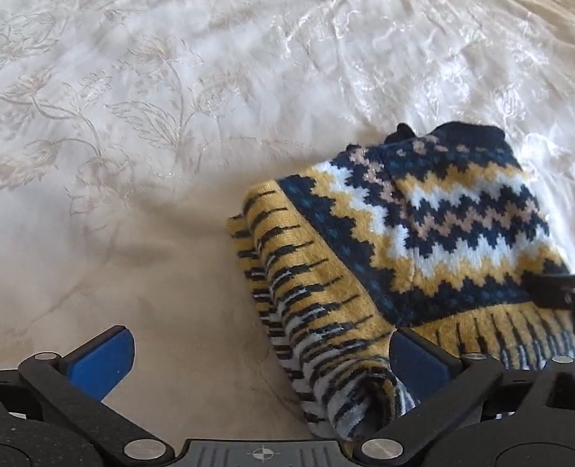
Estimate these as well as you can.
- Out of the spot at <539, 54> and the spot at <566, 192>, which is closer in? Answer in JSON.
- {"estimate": "spot at <566, 192>"}
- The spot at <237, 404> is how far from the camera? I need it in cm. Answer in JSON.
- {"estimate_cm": 17.9}
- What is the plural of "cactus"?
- Cacti or cactuses
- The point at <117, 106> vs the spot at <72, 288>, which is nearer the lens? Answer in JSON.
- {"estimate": "spot at <72, 288>"}
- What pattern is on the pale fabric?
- Faint leafy, floral shapes
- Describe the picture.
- A folded knitted garment in yellow, navy and white lies on a cream cloth, with a gripper's dark, blue-padded fingers at the bottom.
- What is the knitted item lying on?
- The knitted item is lying on a cream patterned cloth.
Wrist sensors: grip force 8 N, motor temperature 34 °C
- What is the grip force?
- The grip force is 8 N.
